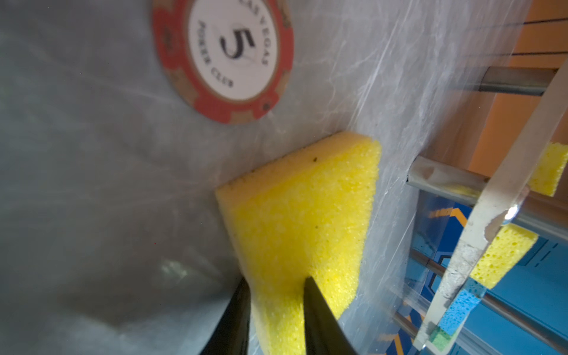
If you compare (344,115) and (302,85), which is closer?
(302,85)

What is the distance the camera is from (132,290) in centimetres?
6.2

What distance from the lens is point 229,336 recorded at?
6.1cm

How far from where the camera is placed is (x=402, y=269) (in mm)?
334

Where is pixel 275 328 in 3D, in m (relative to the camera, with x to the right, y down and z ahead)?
(-0.001, 0.064, 0.088)

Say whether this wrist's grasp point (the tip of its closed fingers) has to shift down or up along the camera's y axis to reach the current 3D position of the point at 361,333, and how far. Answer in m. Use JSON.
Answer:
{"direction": "down", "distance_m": 0.180}

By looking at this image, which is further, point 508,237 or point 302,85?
point 508,237

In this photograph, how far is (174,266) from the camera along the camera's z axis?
0.07m

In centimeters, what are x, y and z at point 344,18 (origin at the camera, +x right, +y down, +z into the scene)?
(2.6, -5.6, 7.7)

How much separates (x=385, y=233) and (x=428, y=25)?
164mm

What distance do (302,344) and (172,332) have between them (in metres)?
0.07

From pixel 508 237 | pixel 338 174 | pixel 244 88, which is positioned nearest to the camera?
pixel 244 88

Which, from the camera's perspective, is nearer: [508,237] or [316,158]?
[316,158]

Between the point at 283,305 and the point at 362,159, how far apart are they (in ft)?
0.22

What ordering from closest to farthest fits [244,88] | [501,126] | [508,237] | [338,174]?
[244,88] < [338,174] < [508,237] < [501,126]

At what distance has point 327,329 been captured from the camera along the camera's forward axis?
6.3 cm

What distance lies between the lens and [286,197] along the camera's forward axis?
6.8 centimetres

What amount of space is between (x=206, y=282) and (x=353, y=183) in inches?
2.85

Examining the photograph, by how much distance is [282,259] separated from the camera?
0.249ft

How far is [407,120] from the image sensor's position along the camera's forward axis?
143 millimetres

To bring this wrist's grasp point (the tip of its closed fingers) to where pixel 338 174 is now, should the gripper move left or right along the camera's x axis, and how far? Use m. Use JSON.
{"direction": "right", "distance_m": 0.026}

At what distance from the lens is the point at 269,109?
0.07 meters

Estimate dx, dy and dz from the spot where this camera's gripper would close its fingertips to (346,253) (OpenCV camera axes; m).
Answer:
(0.038, -0.011, 0.012)

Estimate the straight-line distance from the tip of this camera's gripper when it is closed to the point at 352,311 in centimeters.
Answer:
18.6

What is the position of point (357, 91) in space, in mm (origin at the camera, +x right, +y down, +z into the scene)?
(39, -38, 97)

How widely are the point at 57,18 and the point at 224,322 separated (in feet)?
0.27

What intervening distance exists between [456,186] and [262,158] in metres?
0.17
